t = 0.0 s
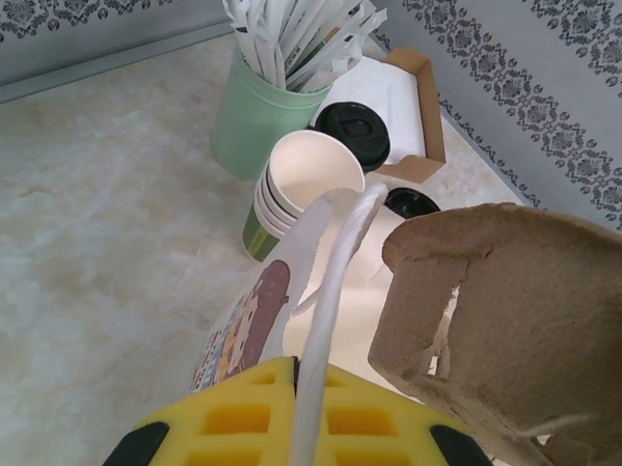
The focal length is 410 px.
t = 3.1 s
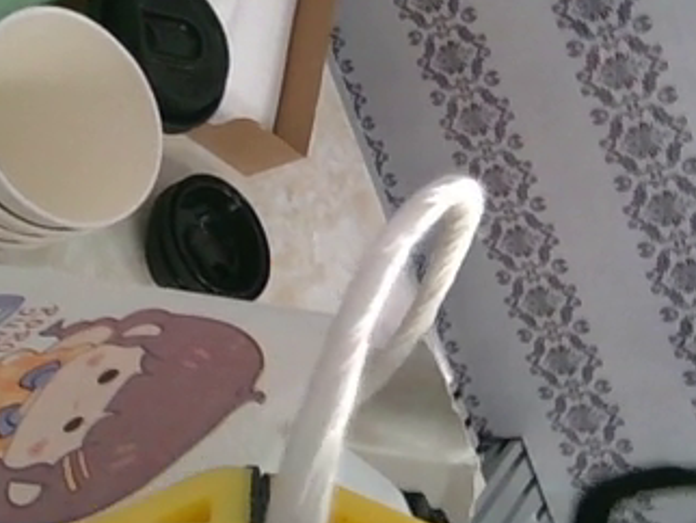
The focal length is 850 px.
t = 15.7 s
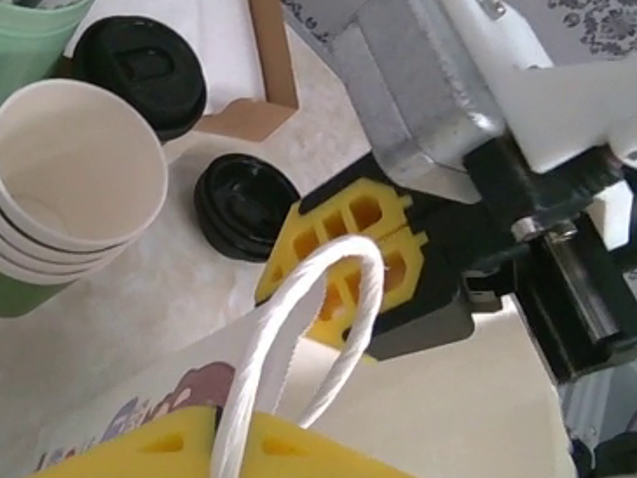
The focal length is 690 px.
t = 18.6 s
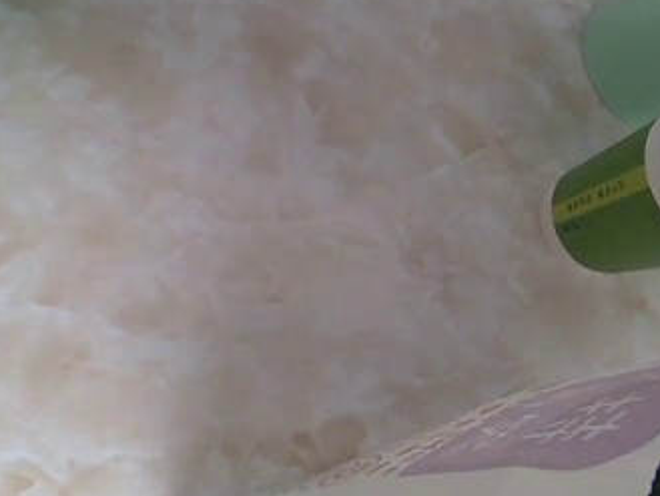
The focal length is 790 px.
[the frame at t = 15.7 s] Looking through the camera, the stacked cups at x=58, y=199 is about 15.5 inches away.
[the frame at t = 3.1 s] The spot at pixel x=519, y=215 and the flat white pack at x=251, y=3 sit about 12.5 inches from each other.
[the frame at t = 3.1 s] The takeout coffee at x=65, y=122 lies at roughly 14.3 inches from the camera.
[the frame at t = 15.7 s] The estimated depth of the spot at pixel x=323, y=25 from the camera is 31.1 inches.
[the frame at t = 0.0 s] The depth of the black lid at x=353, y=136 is 17.2 inches.
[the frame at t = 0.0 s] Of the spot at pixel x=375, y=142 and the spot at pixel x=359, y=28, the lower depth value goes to the spot at pixel x=359, y=28.
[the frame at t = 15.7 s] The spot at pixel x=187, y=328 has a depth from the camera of 19.3 inches.
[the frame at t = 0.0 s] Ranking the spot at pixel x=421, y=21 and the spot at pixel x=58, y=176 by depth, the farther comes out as the spot at pixel x=421, y=21.
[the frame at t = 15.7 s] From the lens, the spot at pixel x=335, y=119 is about 27.2 inches away.
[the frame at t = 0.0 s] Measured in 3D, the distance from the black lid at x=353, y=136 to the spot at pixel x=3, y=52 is 15.6 inches.
